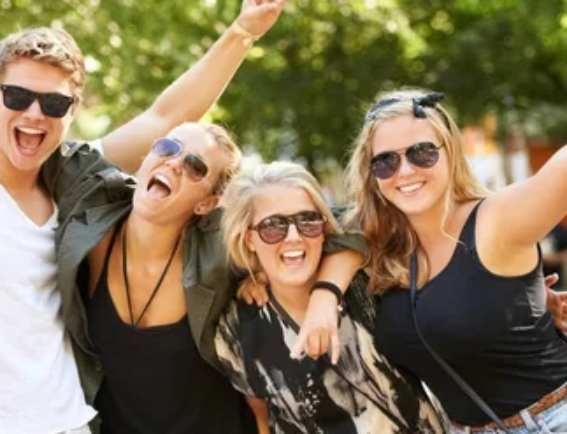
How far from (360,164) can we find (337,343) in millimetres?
612

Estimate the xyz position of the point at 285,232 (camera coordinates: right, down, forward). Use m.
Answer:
(0.00, 0.04, 3.74)

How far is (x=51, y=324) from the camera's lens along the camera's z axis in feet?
11.8

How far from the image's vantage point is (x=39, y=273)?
3.60 m

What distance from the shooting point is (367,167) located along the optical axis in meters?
3.93

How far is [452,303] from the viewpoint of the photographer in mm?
3576

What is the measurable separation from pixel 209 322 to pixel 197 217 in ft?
1.17

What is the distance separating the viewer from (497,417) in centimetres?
360

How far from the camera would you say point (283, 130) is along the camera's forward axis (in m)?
21.9

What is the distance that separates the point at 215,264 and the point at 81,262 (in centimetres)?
36

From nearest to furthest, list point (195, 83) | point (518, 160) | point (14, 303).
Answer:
point (14, 303) < point (195, 83) < point (518, 160)

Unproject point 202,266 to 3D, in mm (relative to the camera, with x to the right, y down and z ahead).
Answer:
(-221, 135, 3770)

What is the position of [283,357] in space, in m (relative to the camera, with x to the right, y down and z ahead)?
(0.00, 0.38, 3.70)

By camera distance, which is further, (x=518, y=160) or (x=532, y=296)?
(x=518, y=160)

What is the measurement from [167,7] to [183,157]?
9734mm

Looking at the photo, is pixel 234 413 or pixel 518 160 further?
pixel 518 160

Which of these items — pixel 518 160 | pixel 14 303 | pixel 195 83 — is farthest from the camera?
pixel 518 160

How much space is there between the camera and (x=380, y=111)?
3892 millimetres

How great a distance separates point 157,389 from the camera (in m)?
3.82

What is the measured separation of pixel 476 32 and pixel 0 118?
17.3 meters

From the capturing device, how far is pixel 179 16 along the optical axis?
13629 mm

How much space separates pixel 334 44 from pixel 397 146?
17733 mm
